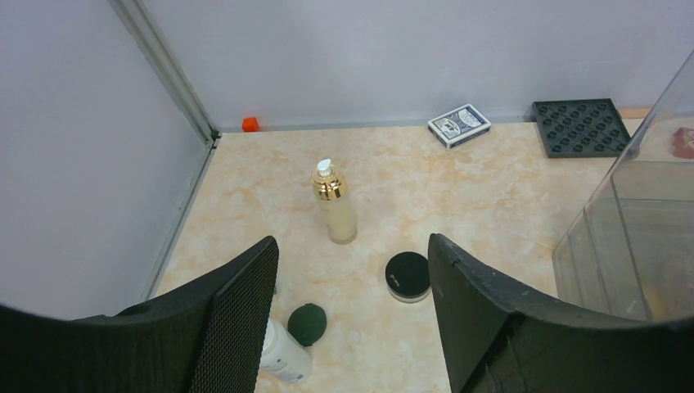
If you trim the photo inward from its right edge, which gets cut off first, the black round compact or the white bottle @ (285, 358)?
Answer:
the black round compact
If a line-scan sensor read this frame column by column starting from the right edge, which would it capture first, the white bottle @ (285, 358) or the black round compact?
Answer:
the black round compact
